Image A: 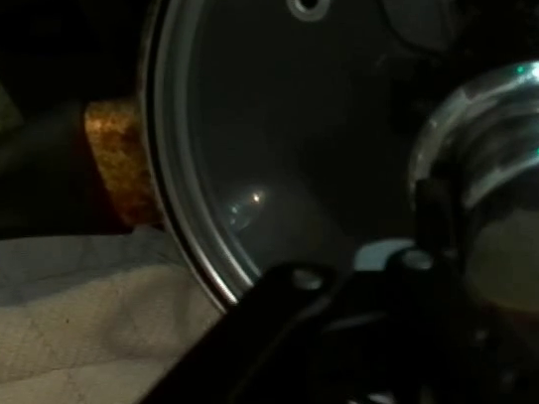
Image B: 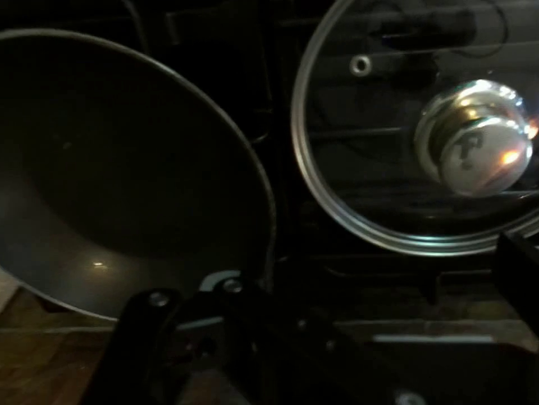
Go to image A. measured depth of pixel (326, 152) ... 7.8 in.
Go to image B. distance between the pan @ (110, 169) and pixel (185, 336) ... 7.8 in.
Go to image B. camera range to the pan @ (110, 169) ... 11.1 in.
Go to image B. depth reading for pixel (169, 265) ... 12.5 in.
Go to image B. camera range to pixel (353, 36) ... 9.7 in.
